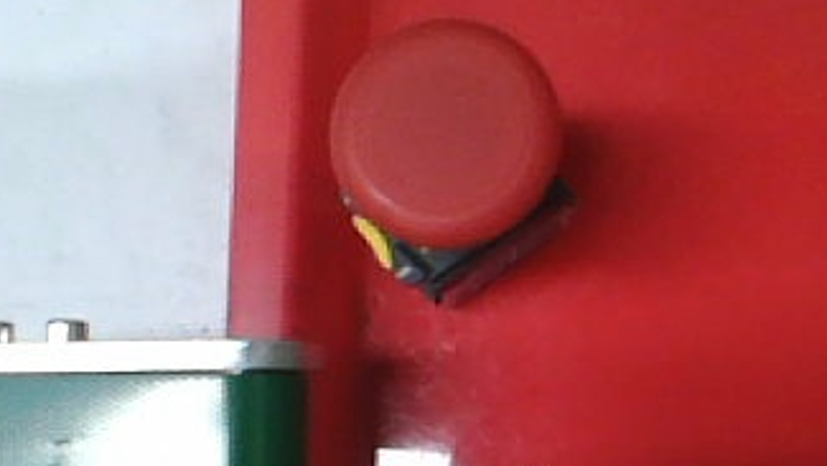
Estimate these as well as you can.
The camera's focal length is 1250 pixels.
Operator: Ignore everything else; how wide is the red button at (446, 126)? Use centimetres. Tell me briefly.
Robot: The red button at (446, 126) measures 3.8 cm across.
